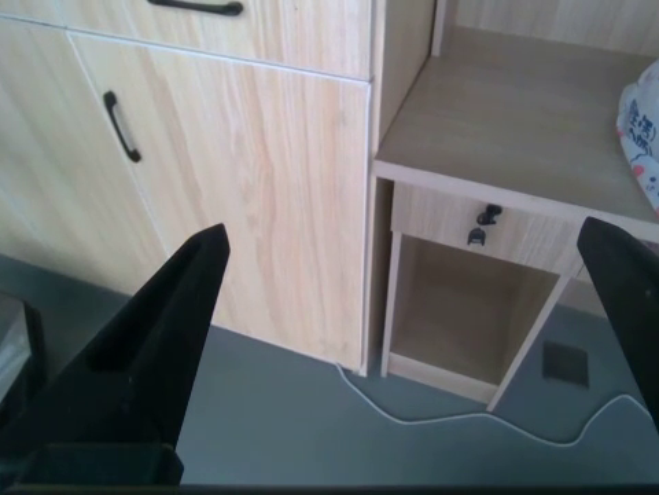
the cabinet doors near (x=236, y=151) z distance from camera: 0.652 m
depth at pixel (x=139, y=237): 0.916 m
pixel (x=618, y=388) depth (from camera): 0.986 m
distance from pixel (x=315, y=282) to the cabinet doors near (x=236, y=151): 0.275 m
pixel (x=239, y=85) distance from lens: 0.571 m
